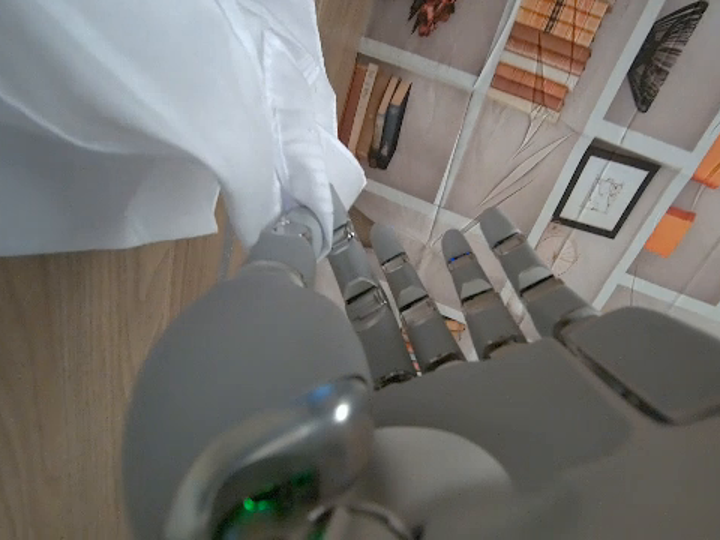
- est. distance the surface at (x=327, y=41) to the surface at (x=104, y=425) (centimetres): 41.1
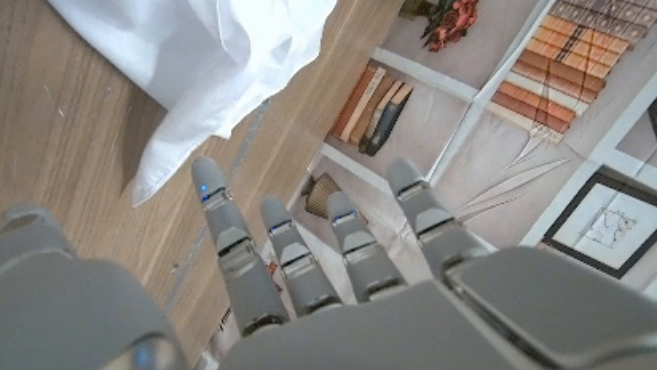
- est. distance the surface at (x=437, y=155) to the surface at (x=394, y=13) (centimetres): 22.8
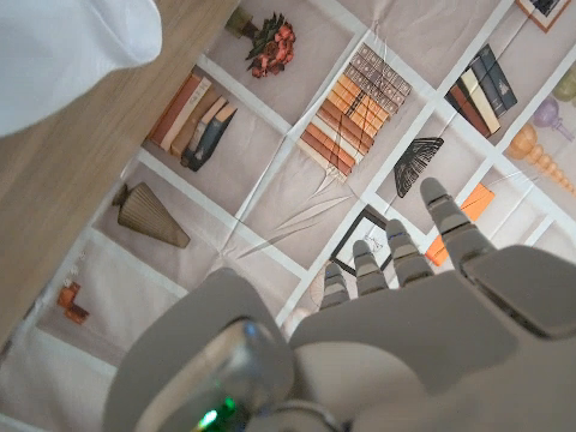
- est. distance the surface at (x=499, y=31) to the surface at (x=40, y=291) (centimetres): 84.7
